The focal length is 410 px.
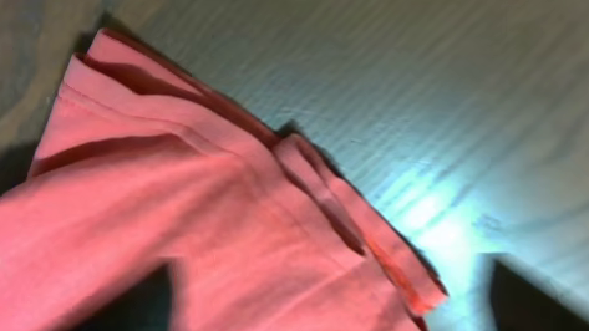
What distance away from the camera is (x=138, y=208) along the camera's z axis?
0.203 metres

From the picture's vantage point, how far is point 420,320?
0.787 ft

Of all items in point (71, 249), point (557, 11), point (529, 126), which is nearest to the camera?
point (557, 11)

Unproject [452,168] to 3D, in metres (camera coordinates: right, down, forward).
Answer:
(0.079, 0.002, 0.197)

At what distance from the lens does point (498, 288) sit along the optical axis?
0.259ft

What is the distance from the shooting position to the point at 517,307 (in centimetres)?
7.0

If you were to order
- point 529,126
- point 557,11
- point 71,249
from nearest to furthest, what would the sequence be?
point 557,11 → point 529,126 → point 71,249

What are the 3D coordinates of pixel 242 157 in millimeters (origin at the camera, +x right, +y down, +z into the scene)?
(-23, -4, 188)

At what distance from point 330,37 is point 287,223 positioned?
0.093 m

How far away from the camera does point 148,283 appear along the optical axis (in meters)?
0.081

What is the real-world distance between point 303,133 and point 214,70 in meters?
0.048

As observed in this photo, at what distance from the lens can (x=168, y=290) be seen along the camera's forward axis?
87 millimetres

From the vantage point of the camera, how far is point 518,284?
0.074m

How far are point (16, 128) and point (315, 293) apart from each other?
166mm

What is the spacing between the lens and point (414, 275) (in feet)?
0.733

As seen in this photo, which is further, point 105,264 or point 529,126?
point 105,264

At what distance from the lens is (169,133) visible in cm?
18.5

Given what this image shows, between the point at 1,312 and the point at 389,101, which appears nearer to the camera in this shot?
the point at 389,101

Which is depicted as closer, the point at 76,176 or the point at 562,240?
the point at 76,176

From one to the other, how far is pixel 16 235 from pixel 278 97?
145 millimetres

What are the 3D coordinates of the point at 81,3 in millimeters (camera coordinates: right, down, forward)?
(-84, -65, 164)

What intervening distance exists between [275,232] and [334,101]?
0.073 m

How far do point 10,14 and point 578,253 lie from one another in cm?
30.2
